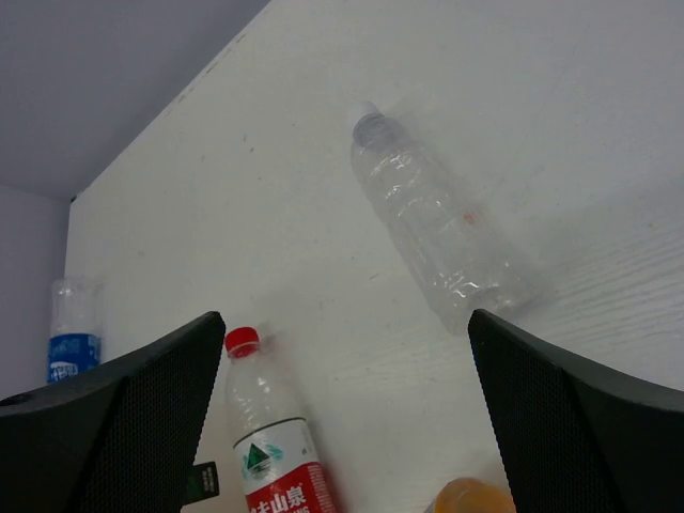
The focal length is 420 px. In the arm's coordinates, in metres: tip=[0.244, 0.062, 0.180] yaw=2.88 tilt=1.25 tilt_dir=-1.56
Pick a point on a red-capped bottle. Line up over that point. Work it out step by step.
Red-capped bottle: pixel (273, 438)
Going straight down, the gripper lands at: (512, 345)
Gap right in the picture ≈ -0.171 m
Gap up in the picture ≈ -0.064 m
Picture right, in the arm's axes = (cos(yaw), sin(yaw)) = (cos(2.88), sin(2.88)) = (-0.966, 0.259)
Picture up, in the arm's axes = (-sin(yaw), cos(yaw)) = (-0.259, -0.966)
Move = gap right × picture right + gap up × picture up = -0.171 × (-0.966, 0.259) + (-0.064) × (-0.259, -0.966) = (0.182, 0.018) m
New position = tip + move = (0.244, 0.062) + (0.182, 0.018) = (0.426, 0.080) m
Distance to move = √(0.182² + 0.018²) = 0.183 m
Already lined up (within 0.02 m)? 0.183 ≥ 0.02, so no
